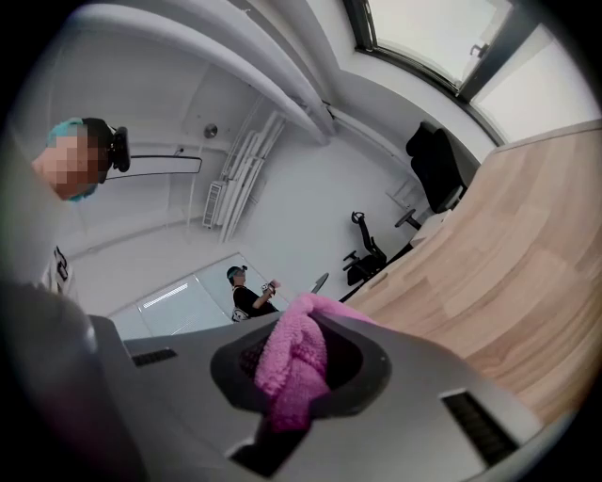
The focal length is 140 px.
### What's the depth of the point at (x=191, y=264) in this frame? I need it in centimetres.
216.7 cm.

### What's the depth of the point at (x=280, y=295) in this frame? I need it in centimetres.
286.9 cm.

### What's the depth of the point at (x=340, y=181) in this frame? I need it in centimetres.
197.0 cm.

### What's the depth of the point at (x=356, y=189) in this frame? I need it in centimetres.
190.9 cm.

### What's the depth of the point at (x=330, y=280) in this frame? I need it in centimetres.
246.1 cm.

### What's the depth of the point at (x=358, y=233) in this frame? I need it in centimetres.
206.1 cm.

